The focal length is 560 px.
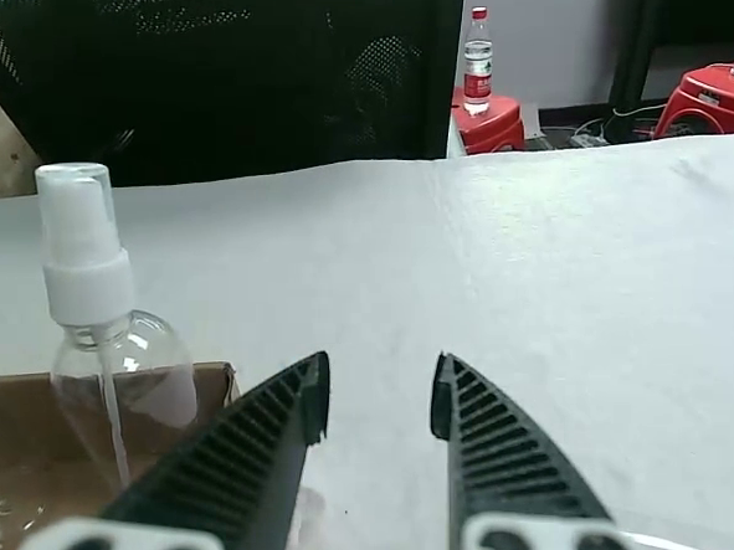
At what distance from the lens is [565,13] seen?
1822 mm

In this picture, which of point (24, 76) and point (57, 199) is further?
point (24, 76)

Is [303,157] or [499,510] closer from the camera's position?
[499,510]

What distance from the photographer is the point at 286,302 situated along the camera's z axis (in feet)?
1.08

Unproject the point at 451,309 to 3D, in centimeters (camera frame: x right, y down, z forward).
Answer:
(4.8, 2.0, 31.5)

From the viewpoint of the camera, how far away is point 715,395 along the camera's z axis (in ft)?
0.85

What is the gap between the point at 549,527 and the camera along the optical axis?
0.07 metres

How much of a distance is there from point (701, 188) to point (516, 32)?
5.394 ft

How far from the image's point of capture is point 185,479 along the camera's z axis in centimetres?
9.0

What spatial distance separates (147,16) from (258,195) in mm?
194

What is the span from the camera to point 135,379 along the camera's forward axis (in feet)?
0.55

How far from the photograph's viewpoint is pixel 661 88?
1879 mm

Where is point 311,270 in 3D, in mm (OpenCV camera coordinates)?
(-35, -3, 352)

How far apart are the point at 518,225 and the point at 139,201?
281 millimetres

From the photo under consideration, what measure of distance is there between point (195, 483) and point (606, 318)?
0.27m

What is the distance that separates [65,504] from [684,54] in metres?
2.10

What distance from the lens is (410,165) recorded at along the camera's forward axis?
447 mm

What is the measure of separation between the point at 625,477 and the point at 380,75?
408 millimetres

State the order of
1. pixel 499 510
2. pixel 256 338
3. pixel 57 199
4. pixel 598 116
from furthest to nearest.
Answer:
1. pixel 598 116
2. pixel 256 338
3. pixel 57 199
4. pixel 499 510

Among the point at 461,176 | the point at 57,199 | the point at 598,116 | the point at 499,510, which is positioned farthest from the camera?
the point at 598,116

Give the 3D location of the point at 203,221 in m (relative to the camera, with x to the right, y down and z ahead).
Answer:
(-0.118, -0.038, 0.404)

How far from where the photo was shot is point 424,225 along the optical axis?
382mm

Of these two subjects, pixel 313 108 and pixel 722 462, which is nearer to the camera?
pixel 722 462
